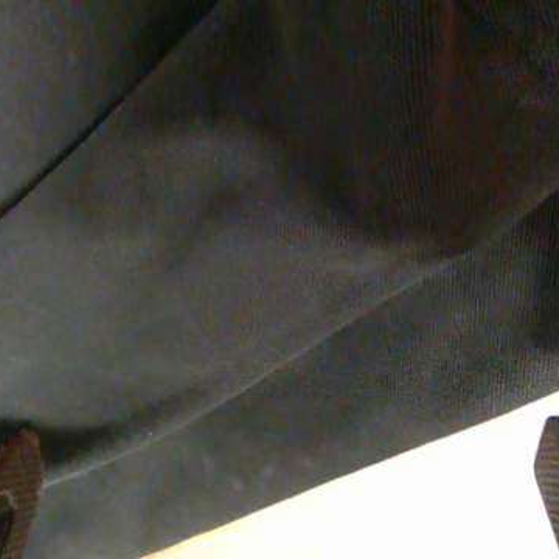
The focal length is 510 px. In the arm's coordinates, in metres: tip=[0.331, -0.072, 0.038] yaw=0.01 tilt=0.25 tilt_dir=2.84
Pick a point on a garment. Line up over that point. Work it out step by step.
Garment: pixel (401, 207)
Where the gripper would land: (328, 340)
Gap right in the image ≈ 0.016 m
Gap up in the image ≈ 0.040 m
Image right, in the arm's axes = (cos(yaw), sin(yaw)) = (cos(0.01), sin(0.01)) = (1.000, 0.010)
Image up, in the arm's axes = (-sin(yaw), cos(yaw)) = (-0.010, 1.000)
Move = gap right * image right + gap up * image up = 0.016 * (1.000, 0.010) + 0.040 * (-0.010, 1.000) = (0.016, 0.040) m
Target = tip + move = (0.331, -0.072) + (0.016, 0.040) = (0.347, -0.032) m
Distance to move = sqrt(0.016^2 + 0.040^2) = 0.043 m
Already lined up (within 0.02 m)? 0.043 >= 0.02, so no
